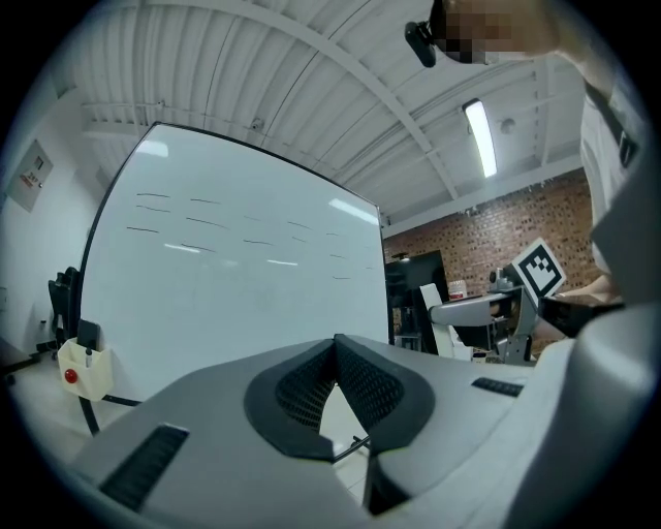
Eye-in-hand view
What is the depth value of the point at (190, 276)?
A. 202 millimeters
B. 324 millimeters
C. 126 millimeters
B. 324 millimeters

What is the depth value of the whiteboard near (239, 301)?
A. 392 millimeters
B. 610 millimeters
A. 392 millimeters

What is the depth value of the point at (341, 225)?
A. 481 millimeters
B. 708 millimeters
B. 708 millimeters

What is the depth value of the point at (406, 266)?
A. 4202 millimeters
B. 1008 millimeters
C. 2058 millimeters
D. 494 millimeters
C. 2058 millimeters

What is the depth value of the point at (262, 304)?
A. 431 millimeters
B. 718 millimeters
A. 431 millimeters

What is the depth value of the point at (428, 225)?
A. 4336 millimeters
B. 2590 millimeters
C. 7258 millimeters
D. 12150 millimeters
B. 2590 millimeters

